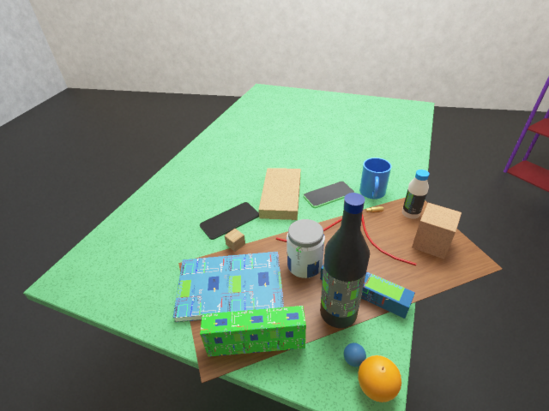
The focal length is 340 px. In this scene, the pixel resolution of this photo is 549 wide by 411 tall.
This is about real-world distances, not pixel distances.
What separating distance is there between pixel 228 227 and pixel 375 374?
0.502 metres

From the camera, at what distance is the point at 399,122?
1.321 meters

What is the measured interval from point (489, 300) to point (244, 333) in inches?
51.83

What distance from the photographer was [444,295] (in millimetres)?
1488

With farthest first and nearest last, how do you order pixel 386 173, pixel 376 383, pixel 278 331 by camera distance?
pixel 386 173, pixel 278 331, pixel 376 383

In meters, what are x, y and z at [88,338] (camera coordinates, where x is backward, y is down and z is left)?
(-1.405, 0.550, 0.766)

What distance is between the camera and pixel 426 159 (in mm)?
1120

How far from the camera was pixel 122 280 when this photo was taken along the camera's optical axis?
31.18 inches

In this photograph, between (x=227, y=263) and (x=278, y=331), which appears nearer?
(x=278, y=331)

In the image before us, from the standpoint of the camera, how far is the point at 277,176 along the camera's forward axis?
3.358 ft

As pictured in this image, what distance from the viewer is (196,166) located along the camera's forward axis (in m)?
1.146

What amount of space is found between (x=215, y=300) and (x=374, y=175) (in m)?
0.530

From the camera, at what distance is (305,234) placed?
0.717m

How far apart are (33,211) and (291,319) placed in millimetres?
2089

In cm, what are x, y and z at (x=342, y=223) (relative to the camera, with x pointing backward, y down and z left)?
(-53.5, 2.8, -10.7)

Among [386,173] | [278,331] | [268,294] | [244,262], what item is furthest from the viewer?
[386,173]

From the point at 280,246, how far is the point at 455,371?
2.981 feet

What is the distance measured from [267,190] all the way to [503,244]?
4.558 ft

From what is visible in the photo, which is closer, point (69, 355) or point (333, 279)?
point (333, 279)

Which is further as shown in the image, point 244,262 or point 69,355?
point 69,355

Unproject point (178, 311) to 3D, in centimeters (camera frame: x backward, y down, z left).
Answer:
(-70.0, 21.8, 19.7)

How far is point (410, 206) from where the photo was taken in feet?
2.904

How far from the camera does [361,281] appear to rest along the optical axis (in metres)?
0.592
